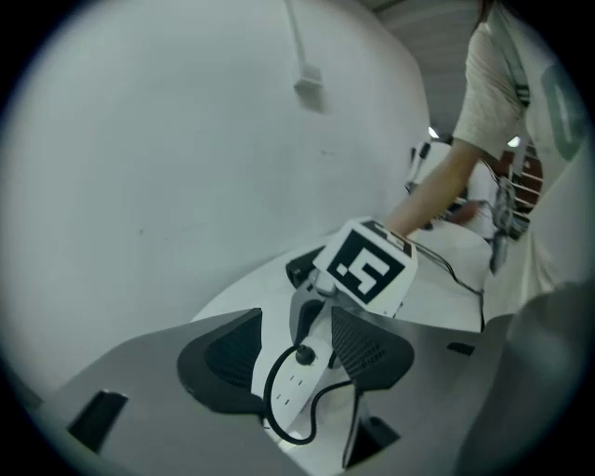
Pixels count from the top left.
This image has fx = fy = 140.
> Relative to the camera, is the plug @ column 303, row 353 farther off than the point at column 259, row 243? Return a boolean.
false
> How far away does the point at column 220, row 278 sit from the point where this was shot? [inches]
Roughly 14.8 inches from the viewpoint.
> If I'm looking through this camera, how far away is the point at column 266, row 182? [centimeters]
About 36.6 centimeters from the camera.
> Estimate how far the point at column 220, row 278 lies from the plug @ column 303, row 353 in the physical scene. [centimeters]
Straight line: 32.0 centimeters.
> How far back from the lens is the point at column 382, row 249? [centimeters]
I'd estimate 9.5 centimeters.
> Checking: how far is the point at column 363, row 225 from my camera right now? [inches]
4.2 inches.
